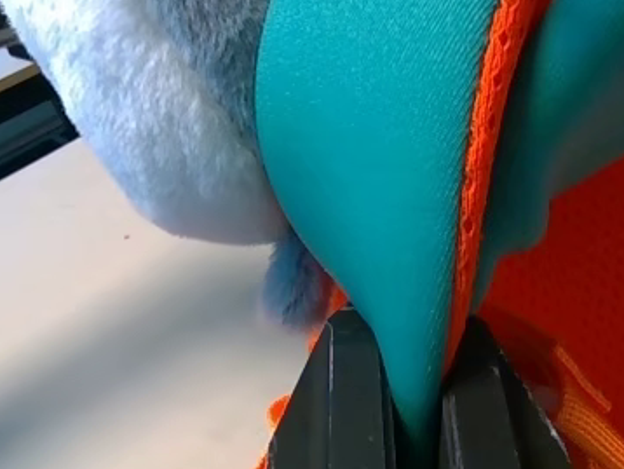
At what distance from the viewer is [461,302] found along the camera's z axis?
0.09m

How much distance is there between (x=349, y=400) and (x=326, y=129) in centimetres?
3.9

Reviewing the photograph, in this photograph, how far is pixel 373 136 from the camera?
0.10 meters

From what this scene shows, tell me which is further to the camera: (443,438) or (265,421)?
(265,421)

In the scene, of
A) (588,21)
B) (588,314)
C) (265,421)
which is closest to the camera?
(588,21)

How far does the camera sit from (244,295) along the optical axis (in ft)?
1.40

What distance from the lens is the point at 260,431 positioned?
0.32 metres

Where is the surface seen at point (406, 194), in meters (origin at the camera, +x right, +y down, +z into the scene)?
(0.013, -0.005, 0.094)

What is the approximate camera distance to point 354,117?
0.322 feet

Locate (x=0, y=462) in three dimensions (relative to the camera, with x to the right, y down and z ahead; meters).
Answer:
(-0.165, 0.121, 0.364)

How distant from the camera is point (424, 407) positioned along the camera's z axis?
3.83 inches

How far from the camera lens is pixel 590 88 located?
0.09m

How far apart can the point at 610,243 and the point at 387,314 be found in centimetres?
7.8

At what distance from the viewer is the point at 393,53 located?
0.09 m

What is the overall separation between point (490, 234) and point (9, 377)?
40.1cm

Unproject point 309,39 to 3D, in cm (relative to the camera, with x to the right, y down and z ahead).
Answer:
(0.0, -2.8, 10.1)

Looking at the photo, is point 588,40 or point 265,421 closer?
point 588,40

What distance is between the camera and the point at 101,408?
376mm

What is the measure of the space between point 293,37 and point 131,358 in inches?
13.26

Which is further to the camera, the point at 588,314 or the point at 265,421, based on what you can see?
the point at 265,421

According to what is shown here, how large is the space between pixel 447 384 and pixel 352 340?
1.6cm

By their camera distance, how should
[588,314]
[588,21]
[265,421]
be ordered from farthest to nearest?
[265,421], [588,314], [588,21]
